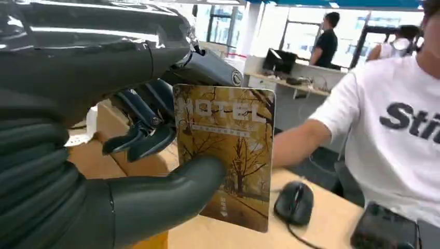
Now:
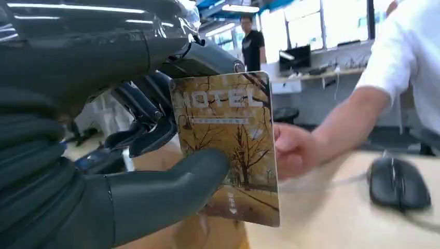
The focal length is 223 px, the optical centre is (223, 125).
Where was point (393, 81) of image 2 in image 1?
[337, 123]
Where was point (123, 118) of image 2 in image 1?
hidden
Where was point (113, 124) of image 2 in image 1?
hidden
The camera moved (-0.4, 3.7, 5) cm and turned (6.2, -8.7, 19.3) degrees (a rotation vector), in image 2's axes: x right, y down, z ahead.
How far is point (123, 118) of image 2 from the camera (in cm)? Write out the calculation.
Same point in image 1: hidden, so can't triangulate
Depth ≈ 96.1 cm
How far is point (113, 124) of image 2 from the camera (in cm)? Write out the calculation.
Same point in image 1: hidden, so can't triangulate
Depth ≈ 100.3 cm
